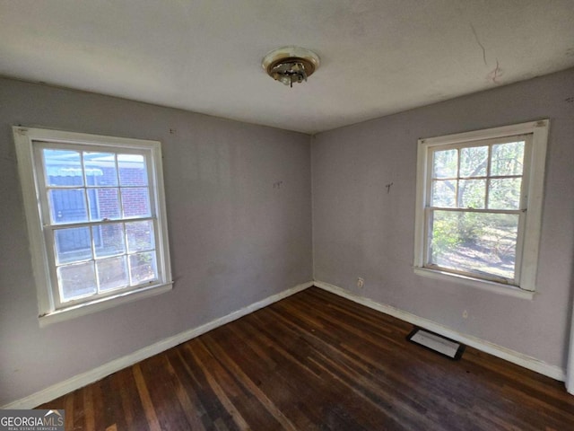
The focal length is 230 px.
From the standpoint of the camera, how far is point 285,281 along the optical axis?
10.8 feet

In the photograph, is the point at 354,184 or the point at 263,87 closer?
the point at 263,87

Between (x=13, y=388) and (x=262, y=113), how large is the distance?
2920 mm

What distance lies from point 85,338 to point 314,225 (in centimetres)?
277

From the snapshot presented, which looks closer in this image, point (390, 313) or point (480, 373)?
point (480, 373)

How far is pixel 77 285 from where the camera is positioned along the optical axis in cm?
185

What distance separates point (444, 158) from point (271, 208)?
196cm

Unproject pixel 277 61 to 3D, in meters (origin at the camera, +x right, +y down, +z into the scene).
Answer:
(-0.06, -0.91, 1.37)

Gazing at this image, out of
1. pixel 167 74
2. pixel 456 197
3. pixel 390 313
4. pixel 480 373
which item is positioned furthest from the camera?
pixel 390 313

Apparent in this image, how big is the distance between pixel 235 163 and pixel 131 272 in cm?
148

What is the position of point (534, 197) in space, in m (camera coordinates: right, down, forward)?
(1.90, -0.13, 1.78)

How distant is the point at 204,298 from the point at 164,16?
2.34 metres

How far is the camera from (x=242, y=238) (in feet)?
9.12

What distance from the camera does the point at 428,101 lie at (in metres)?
2.16

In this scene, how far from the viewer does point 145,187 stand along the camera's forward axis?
83.3 inches

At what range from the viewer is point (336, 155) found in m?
3.12

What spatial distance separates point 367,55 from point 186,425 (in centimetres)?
260

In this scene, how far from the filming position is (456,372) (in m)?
1.89

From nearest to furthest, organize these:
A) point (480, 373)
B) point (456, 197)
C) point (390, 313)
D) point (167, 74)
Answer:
point (167, 74), point (480, 373), point (456, 197), point (390, 313)

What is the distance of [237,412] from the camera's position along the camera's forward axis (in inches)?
63.3

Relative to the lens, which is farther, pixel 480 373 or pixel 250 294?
pixel 250 294

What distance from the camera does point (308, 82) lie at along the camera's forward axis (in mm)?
1710

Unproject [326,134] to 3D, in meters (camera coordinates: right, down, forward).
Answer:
(0.55, -1.12, 3.21)
